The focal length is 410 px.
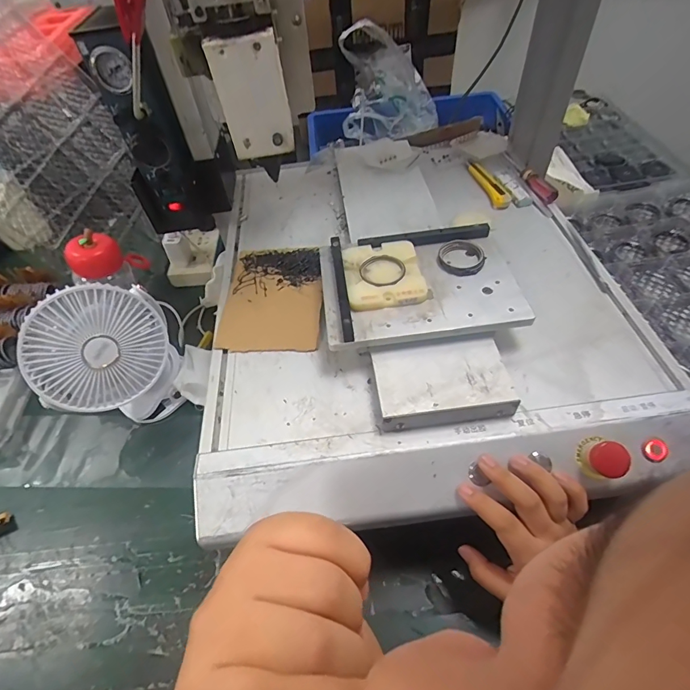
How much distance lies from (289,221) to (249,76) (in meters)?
0.26

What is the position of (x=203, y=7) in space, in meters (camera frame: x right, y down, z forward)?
(-0.103, -0.246, 0.300)

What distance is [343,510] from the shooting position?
349 millimetres

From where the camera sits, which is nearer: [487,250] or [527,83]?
[487,250]

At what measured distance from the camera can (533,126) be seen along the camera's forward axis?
593 mm

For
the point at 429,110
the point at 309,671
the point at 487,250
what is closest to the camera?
the point at 309,671

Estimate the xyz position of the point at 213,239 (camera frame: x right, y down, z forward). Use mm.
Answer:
(-249, -199, 778)

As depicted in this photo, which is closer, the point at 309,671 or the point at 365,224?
the point at 309,671

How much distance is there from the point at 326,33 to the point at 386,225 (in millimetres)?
597

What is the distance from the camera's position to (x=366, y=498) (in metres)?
0.35

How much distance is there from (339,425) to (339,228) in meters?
0.30

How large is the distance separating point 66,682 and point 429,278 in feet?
1.73

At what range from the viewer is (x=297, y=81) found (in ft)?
1.36

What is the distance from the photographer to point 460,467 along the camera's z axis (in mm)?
353

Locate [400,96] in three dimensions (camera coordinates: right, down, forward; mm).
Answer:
(119, -537, 890)

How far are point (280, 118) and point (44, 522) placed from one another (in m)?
0.52

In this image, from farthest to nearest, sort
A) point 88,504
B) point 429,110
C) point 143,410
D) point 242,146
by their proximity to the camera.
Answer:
point 429,110
point 143,410
point 88,504
point 242,146

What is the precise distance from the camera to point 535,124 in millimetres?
588

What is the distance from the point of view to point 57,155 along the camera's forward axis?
0.65 m

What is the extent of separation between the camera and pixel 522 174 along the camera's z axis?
58.8cm

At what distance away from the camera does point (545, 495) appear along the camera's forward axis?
0.33 m

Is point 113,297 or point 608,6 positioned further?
point 608,6

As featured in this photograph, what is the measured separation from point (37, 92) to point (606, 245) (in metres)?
0.87
